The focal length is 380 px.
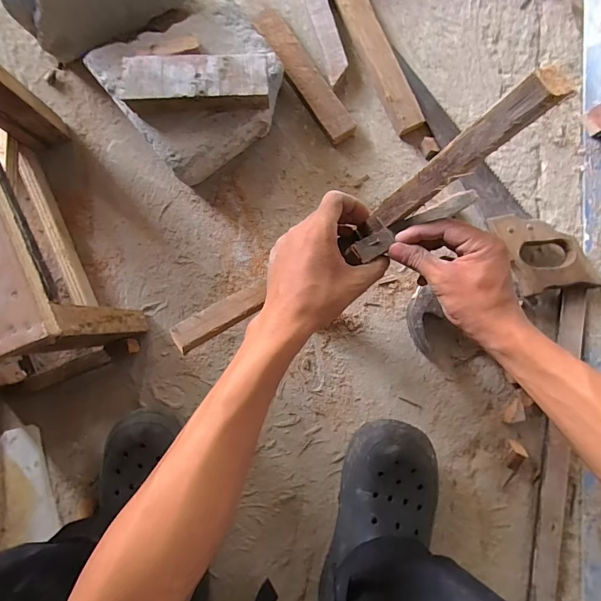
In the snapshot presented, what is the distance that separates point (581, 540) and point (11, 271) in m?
0.731

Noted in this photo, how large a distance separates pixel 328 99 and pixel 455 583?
0.565m

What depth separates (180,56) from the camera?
1.464 feet

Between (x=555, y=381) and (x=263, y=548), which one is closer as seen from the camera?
(x=555, y=381)

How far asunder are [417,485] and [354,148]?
0.453 m

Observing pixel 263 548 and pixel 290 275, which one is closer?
pixel 290 275

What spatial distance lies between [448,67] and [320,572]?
72.2 centimetres

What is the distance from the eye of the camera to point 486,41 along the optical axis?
21.61 inches

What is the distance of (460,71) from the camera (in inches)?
21.40

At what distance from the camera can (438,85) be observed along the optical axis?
21.35 inches

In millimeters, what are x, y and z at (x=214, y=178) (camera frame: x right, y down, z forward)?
(-124, -175, 540)

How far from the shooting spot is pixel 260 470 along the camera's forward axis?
1.663ft

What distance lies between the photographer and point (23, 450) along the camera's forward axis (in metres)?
0.502

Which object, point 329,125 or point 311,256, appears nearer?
point 311,256

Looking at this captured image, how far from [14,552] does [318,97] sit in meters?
0.593

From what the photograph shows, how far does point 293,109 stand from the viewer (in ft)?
1.784

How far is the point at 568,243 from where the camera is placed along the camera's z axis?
0.502 m

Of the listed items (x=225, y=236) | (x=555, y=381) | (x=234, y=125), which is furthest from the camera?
(x=225, y=236)

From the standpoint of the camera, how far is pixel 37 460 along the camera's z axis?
0.500 m

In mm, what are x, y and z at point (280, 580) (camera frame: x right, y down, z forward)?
(-26, 369, 497)

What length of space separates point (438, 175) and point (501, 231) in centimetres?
25.6

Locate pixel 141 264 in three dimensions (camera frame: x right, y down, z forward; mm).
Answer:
(-224, -51, 531)

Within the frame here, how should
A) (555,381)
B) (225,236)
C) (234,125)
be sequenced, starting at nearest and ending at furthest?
(555,381), (234,125), (225,236)
